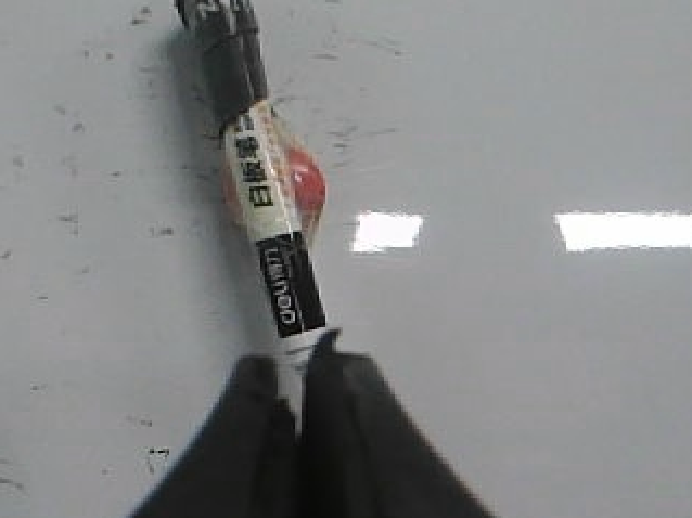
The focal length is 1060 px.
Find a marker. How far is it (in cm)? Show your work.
Location: (213, 9)
Edges: (230, 179), (290, 161)
Size in pixels = √((290 - 230)² + (179 - 161)²) = 63 px
Physical size ≈ 1.8 cm
Distance = focal length × physical size / size in pixels = 1060 × 1.8 / 63 = 30.3 cm
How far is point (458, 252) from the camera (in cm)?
32.5
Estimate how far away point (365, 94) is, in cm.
33.0
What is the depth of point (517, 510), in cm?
31.8
